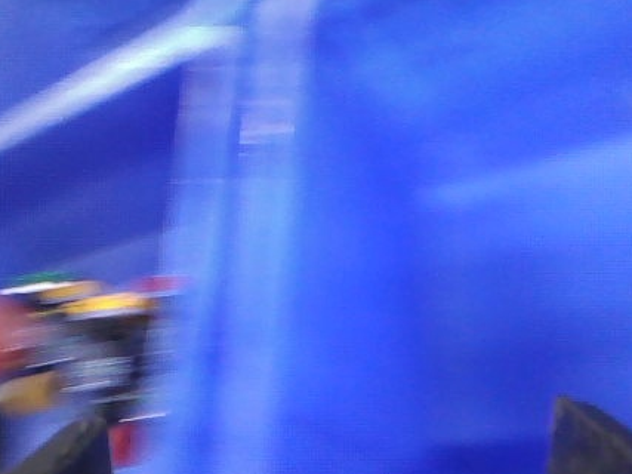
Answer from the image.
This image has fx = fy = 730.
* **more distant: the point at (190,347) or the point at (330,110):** point at (330,110)
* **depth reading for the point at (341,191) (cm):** 40.1
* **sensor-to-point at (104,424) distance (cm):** 11.0
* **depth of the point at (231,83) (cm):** 43.1
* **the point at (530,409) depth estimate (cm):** 40.6
